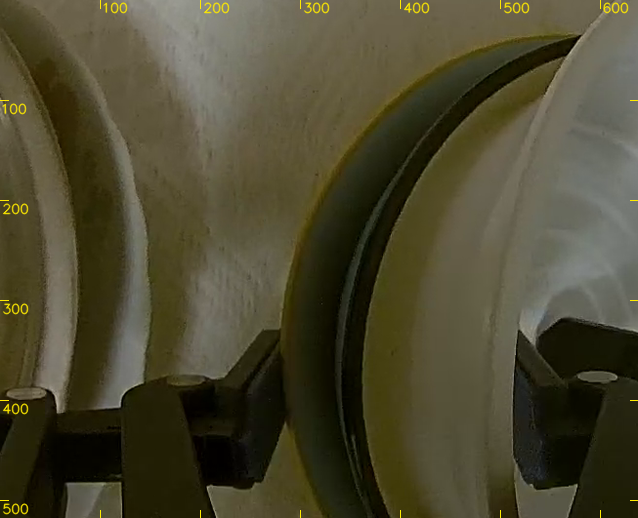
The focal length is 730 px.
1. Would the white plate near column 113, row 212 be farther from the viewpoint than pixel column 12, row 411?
Yes
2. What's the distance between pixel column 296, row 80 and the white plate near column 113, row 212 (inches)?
3
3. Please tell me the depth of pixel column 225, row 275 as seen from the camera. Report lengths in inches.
9
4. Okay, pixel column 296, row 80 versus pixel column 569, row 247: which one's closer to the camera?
pixel column 569, row 247
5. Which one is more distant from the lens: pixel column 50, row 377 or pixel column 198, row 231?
pixel column 198, row 231
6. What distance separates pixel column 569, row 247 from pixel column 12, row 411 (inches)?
5
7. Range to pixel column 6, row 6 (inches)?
7
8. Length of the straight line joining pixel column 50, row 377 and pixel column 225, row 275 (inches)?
3
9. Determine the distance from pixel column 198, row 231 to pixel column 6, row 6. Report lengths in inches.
3
